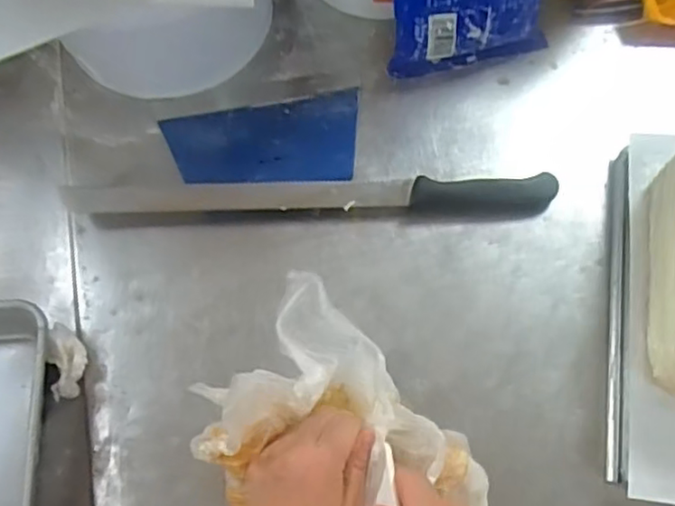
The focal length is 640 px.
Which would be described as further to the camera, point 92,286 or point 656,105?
point 656,105

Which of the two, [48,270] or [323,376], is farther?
[48,270]

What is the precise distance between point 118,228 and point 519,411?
35.1cm

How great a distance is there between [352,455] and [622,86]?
406 mm

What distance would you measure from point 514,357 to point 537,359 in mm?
17

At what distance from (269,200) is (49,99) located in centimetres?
22.7

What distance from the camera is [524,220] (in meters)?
0.539

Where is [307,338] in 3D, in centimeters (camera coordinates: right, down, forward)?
(-2.1, 5.9, 44.3)

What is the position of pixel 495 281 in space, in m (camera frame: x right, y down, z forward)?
(0.129, 0.023, 0.522)

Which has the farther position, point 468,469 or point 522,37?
point 522,37

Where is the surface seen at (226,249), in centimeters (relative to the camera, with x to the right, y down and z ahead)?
(-9.2, -0.3, 52.5)

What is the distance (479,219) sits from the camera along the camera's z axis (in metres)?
0.536

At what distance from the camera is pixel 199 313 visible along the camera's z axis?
20.14 inches

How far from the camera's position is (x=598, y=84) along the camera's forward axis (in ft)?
1.890

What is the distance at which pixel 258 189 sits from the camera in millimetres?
532

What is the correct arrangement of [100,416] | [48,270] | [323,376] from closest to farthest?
1. [323,376]
2. [100,416]
3. [48,270]

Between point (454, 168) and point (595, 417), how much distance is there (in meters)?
0.228

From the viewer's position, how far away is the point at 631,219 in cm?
51.1

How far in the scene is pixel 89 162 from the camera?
0.549 metres

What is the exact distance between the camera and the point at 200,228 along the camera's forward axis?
1.734 ft

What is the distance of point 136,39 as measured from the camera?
55.5cm

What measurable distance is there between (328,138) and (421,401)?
236 mm

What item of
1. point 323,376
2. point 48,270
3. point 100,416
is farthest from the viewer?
point 48,270
